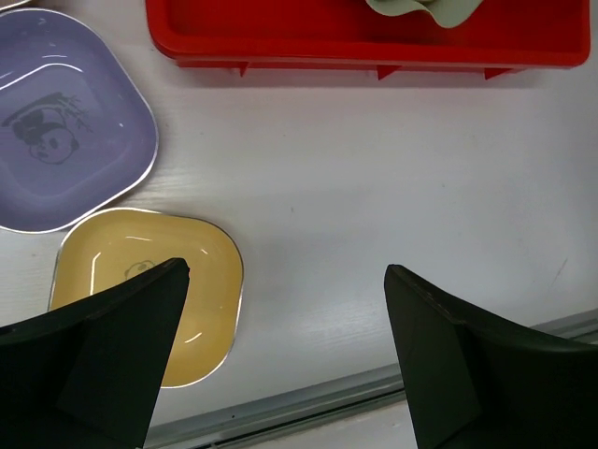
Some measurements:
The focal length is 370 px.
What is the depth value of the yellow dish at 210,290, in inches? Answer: ~13.3 in
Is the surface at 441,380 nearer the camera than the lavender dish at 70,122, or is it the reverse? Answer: the surface at 441,380
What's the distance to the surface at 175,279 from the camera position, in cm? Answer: ~13.7 cm
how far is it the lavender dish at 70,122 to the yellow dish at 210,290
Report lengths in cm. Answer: ~18.2 cm
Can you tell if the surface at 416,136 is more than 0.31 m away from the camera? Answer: yes
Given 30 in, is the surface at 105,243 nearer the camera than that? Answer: yes
